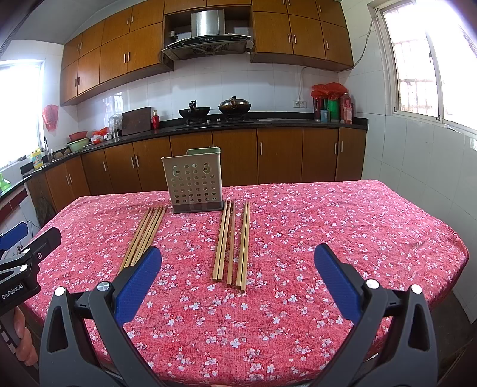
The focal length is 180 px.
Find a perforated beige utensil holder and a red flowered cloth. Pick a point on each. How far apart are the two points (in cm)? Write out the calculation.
Perforated beige utensil holder: at (193, 175), depth: about 39.6 cm
Red flowered cloth: at (197, 331), depth: about 16.9 cm
Offset across the image: about 20.9 cm
Depth offset = 39.6 - 16.9 = 22.7 cm
Distance = sqrt(offset across the image^2 + depth offset^2) = sqrt(20.9^2 + 22.7^2) = 30.9 cm
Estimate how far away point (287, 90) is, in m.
1.81
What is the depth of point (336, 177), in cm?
165.5
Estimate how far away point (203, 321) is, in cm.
18.3
